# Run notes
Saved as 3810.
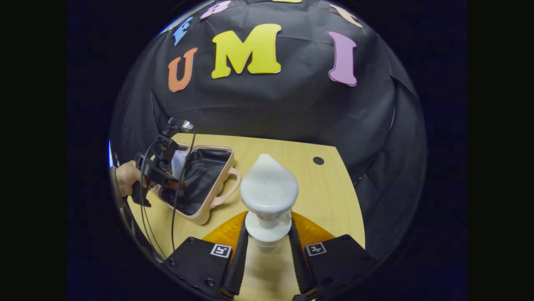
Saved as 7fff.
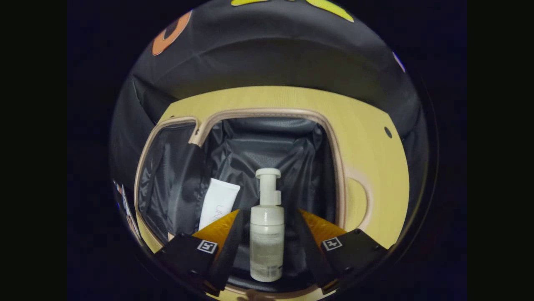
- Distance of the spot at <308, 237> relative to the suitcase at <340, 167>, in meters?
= 0.116
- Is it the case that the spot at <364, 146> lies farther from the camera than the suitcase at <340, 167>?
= yes
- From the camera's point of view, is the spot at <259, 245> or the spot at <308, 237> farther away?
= spot at <259, 245>
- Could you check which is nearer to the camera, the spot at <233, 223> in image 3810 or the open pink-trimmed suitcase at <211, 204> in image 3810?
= spot at <233, 223> in image 3810
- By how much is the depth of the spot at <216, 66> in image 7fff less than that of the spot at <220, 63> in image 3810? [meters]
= 0.151
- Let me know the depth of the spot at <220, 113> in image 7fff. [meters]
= 0.225
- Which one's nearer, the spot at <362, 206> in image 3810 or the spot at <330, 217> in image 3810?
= spot at <330, 217> in image 3810
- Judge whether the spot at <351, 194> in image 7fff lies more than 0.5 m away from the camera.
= no
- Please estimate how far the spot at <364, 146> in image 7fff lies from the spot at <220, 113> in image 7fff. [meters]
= 0.322
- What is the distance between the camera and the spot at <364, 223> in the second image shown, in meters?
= 0.184
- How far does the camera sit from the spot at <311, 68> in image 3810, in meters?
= 0.449
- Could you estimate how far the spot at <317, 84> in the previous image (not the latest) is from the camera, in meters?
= 0.507
